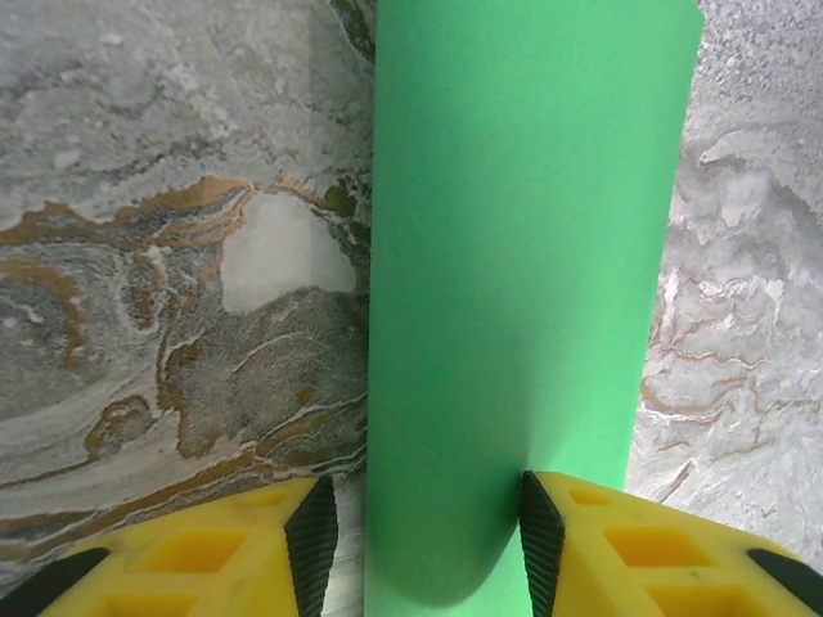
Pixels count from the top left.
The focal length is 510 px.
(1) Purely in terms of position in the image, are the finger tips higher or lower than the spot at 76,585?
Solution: higher
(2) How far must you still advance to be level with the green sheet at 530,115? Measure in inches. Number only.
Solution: 0.6
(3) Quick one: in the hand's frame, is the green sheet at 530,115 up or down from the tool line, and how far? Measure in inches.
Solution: up by 2.6
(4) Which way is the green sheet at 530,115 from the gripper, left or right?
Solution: right
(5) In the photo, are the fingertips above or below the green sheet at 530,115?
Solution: below
